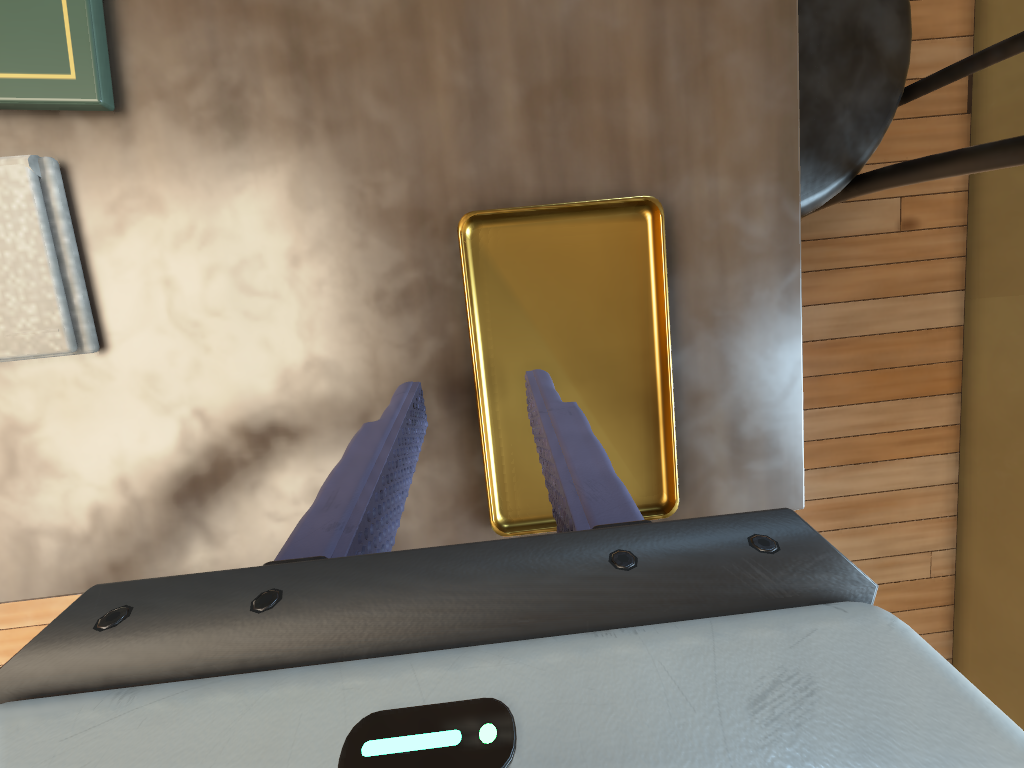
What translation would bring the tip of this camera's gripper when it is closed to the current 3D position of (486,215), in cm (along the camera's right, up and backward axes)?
(0.5, 9.5, -1.0)

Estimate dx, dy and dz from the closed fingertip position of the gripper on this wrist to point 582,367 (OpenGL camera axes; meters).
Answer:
(0.058, 0.017, -0.030)

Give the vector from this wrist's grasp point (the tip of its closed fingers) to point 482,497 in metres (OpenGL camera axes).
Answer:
(0.001, -0.060, -0.039)

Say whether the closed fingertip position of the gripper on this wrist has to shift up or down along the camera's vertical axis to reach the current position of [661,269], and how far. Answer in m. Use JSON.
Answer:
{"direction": "up", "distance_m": 0.069}

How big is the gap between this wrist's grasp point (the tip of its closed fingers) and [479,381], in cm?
2.2

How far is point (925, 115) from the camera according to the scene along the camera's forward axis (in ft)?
3.17

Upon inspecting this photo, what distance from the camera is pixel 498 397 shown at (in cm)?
23.7

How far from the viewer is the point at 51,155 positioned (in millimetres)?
214

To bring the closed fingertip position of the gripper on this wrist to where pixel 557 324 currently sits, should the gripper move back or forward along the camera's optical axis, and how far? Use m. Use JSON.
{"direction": "forward", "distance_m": 0.026}

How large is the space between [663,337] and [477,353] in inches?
4.08

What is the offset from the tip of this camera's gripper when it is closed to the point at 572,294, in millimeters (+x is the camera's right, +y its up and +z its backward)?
(52, 57, -25)

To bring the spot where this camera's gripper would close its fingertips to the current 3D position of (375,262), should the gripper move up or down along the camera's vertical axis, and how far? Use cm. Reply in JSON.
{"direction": "up", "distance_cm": 7.4}

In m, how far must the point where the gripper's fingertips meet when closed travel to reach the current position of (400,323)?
0.07

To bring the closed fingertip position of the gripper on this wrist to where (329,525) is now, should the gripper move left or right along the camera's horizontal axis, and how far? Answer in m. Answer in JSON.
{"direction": "left", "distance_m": 0.026}

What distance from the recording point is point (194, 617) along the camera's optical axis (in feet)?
0.21

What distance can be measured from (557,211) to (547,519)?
0.17 m

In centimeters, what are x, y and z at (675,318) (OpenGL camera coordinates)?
(9.4, 3.8, -23.9)

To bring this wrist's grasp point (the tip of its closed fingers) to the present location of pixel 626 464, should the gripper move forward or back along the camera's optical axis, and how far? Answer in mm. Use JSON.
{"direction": "forward", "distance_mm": 38}

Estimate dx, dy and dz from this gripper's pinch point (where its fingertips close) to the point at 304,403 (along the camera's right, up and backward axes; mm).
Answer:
(-99, -4, -28)

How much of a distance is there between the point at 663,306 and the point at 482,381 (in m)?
0.11
